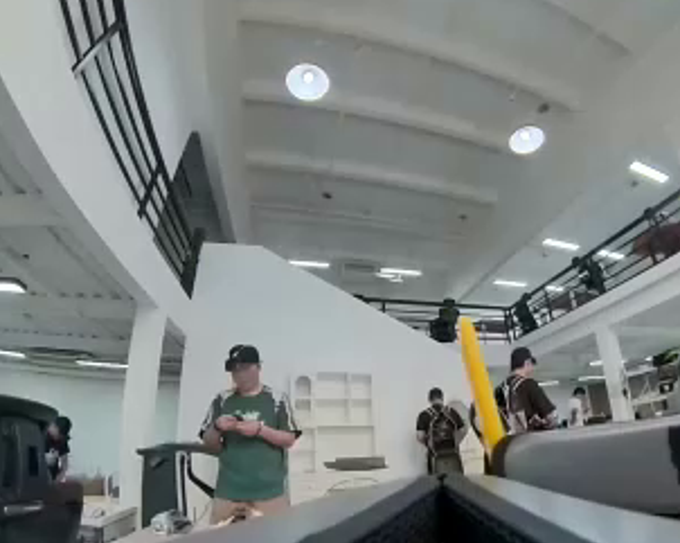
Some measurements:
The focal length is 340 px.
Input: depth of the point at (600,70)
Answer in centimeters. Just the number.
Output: 392.4
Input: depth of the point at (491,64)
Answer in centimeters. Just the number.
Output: 431.2
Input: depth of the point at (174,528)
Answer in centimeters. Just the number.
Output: 131.9
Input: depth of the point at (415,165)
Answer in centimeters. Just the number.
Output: 607.9
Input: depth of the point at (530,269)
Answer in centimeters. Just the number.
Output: 738.4
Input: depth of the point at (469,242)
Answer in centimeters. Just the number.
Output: 768.4
